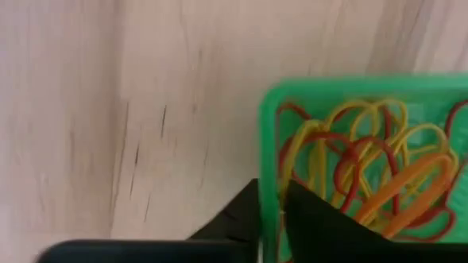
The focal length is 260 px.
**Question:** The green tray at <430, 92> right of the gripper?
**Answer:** Yes

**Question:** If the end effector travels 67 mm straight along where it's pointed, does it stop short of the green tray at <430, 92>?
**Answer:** No

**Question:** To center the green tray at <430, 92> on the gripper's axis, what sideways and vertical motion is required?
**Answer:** Right by 79 mm, then up by 35 mm

